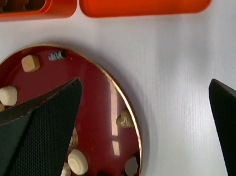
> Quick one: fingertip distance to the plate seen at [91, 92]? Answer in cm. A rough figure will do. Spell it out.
twenty centimetres
